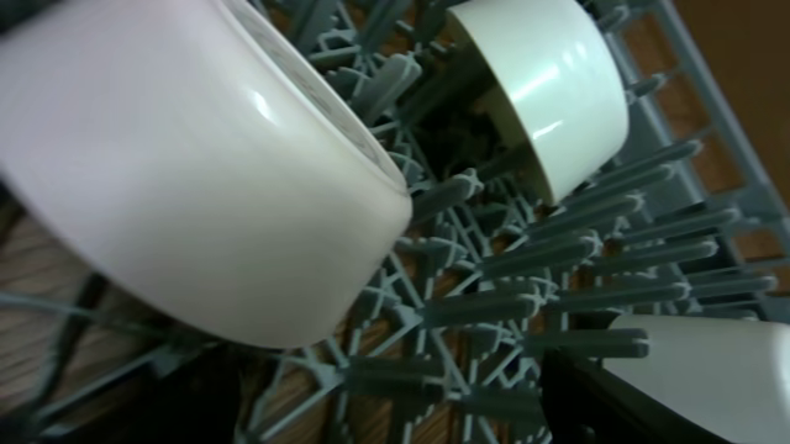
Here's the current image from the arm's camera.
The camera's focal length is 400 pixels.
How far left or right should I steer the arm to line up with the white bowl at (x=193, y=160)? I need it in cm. I'd say 4.0 cm left.
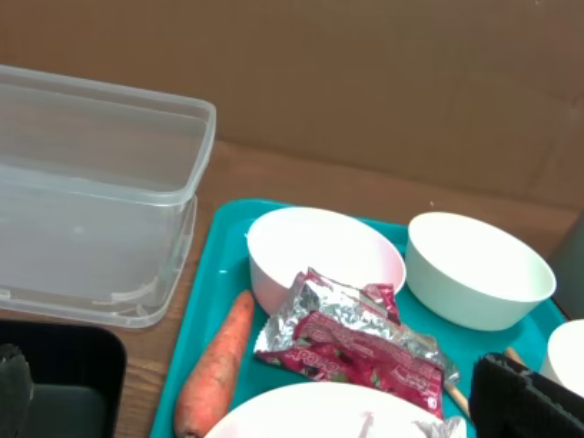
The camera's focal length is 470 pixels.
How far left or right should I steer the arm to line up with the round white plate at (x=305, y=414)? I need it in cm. I'd say 3.1 cm right.
